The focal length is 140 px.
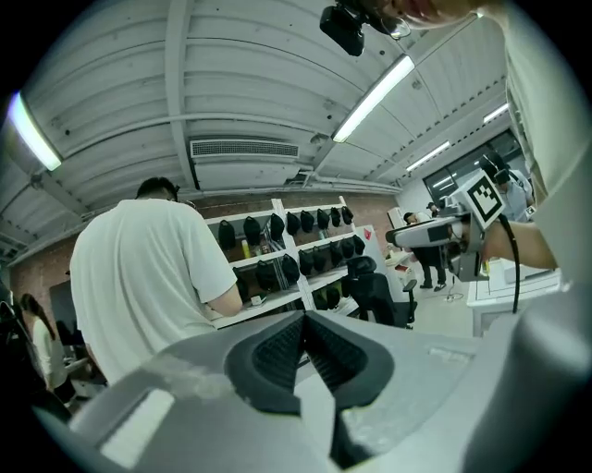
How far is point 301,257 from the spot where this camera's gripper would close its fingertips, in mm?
1222

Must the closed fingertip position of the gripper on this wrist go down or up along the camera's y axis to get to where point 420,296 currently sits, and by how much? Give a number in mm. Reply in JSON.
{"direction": "down", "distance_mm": 959}

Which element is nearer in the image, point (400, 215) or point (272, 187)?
point (272, 187)

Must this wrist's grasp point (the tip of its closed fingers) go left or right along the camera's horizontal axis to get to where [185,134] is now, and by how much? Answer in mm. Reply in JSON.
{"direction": "left", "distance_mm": 1167}

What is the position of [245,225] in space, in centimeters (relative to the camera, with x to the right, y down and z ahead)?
(-46.0, -11.9, 115.0)

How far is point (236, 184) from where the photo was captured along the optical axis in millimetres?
1743

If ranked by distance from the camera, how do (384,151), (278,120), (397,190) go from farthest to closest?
(397,190), (384,151), (278,120)

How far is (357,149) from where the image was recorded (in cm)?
217.2

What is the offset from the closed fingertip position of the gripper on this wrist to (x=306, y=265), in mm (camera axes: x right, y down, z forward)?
(59, 189, 1179)

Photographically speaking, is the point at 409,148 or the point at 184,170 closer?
the point at 184,170

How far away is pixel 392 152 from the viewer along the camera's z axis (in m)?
2.42

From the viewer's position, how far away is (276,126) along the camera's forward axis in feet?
4.59

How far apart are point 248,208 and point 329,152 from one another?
4.818 ft

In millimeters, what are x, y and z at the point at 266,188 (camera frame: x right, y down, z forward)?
(-484, -758, 1985)

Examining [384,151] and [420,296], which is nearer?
[420,296]

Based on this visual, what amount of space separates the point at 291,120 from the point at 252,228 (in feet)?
4.57

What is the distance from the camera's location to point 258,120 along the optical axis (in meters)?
1.08

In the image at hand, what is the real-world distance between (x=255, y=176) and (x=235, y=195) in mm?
450

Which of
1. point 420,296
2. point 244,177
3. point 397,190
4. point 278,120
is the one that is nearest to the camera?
point 278,120

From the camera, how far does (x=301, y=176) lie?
2175 millimetres

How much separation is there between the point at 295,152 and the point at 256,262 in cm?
142.6

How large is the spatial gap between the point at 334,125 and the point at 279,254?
6.101 ft

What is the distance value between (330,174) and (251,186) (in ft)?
5.68

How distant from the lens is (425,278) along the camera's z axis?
1.97 metres

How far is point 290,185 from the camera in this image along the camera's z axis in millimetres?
2198

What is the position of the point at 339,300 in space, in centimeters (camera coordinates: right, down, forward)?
(40.2, 62.2, 133.2)

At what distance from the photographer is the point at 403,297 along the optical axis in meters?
2.12
